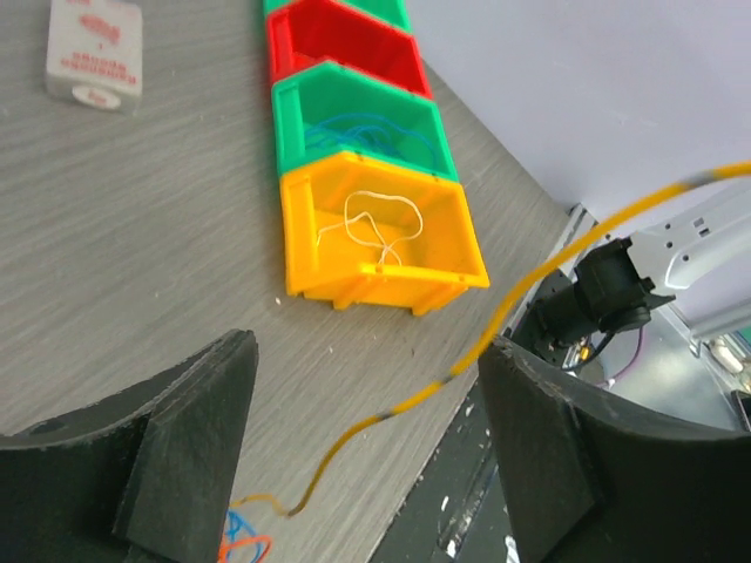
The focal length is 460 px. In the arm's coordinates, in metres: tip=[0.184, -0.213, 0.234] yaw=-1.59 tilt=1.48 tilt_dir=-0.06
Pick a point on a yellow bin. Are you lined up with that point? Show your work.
Yellow bin: pixel (335, 269)
Spot straight below the gripper: (210, 471)
Gap right in the picture ≈ 0.054 m
Gap up in the picture ≈ 0.146 m
Picture right, in the arm's axes = (cos(yaw), sin(yaw)) = (cos(-1.59), sin(-1.59)) = (-0.019, -1.000)
Picture up, in the arm's axes = (-sin(yaw), cos(yaw)) = (1.000, -0.019)
Move = gap right × picture right + gap up × picture up = 0.054 × (-0.019, -1.000) + 0.146 × (1.000, -0.019) = (0.145, -0.057) m
Goal = tip + move = (0.184, -0.213) + (0.145, -0.057) = (0.329, -0.270) m
Length of the move = √(0.145² + (-0.057)²) = 0.156 m
Lined up (within 0.02 m)? 0.156 ≥ 0.02, so no
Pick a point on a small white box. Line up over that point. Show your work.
Small white box: pixel (95, 47)
Spot straight below the gripper: (210, 471)
Gap right in the picture ≈ -0.168 m
Gap up in the picture ≈ 0.316 m
Picture right, in the arm's axes = (cos(yaw), sin(yaw)) = (cos(-1.59), sin(-1.59)) = (-0.019, -1.000)
Picture up, in the arm's axes = (-sin(yaw), cos(yaw)) = (1.000, -0.019)
Move = gap right × picture right + gap up × picture up = -0.168 × (-0.019, -1.000) + 0.316 × (1.000, -0.019) = (0.319, 0.162) m
Goal = tip + move = (0.184, -0.213) + (0.319, 0.162) = (0.503, -0.051) m
Length of the move = √(0.319² + 0.162²) = 0.358 m
Lined up already (within 0.02 m)? 0.358 ≥ 0.02, so no
